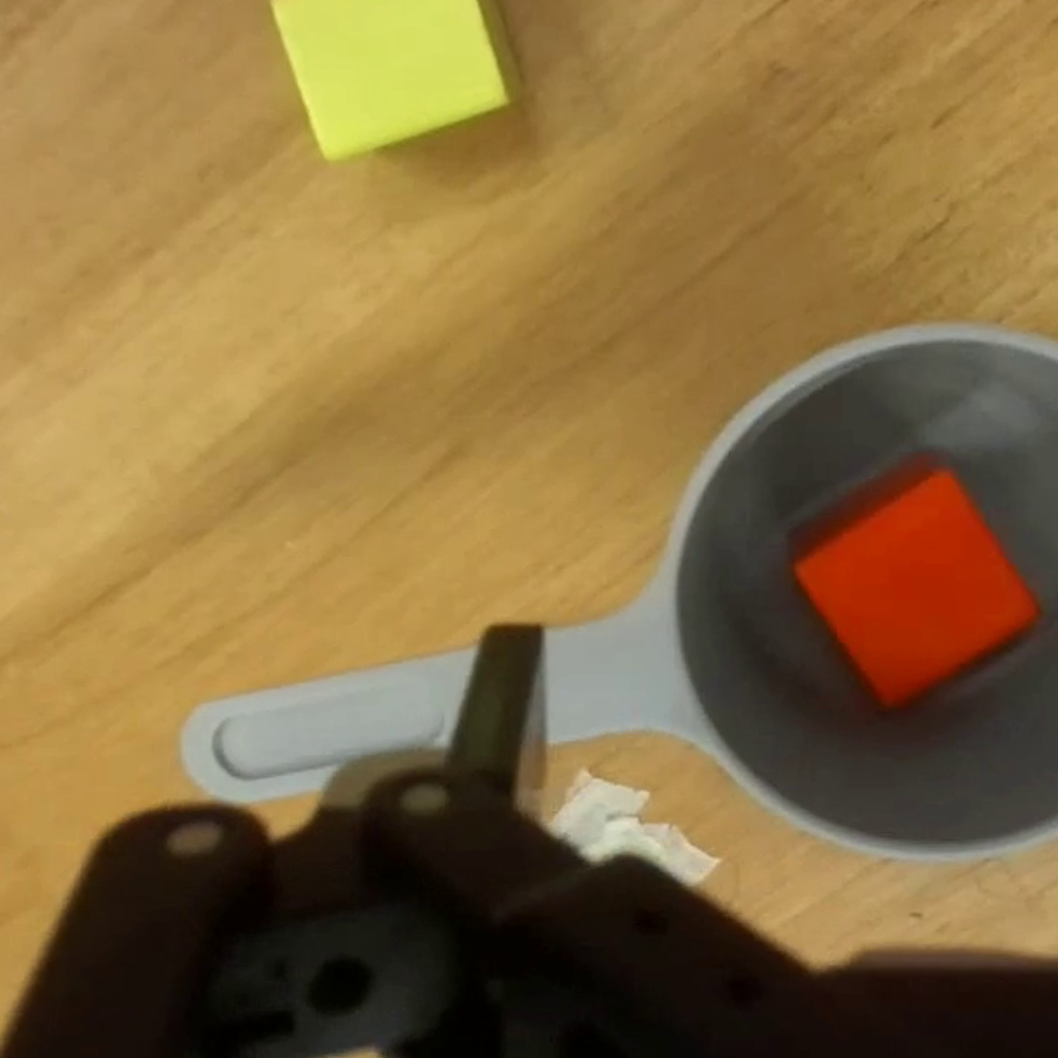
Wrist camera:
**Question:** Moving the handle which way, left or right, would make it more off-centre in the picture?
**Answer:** Left.

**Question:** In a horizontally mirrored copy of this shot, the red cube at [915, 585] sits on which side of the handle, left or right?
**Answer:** Left.

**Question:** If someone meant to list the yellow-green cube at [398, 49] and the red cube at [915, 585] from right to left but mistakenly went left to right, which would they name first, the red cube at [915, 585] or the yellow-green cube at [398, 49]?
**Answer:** The yellow-green cube.

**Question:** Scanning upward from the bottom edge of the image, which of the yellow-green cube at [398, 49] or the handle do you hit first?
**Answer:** The handle.

